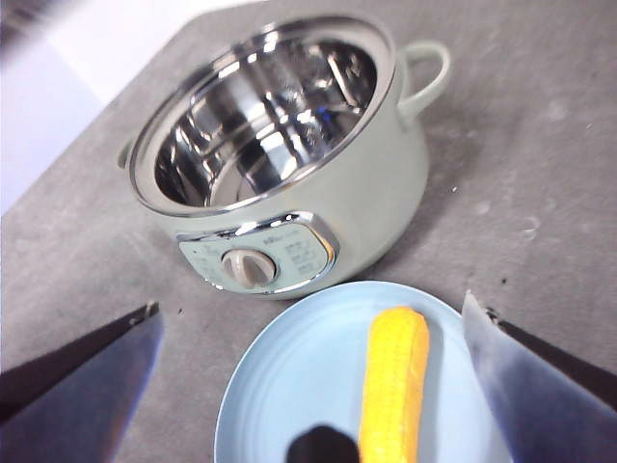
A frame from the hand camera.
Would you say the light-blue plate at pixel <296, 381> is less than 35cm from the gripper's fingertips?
Yes
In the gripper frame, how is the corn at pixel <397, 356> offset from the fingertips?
5.3cm right, 10.5cm down and 11.7cm forward
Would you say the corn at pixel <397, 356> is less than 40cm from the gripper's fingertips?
Yes
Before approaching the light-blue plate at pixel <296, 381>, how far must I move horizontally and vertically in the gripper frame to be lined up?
1.5cm left and 15.8cm down
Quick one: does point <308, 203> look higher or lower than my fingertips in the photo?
Higher
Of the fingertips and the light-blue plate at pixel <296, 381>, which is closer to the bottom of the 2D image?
The light-blue plate at pixel <296, 381>
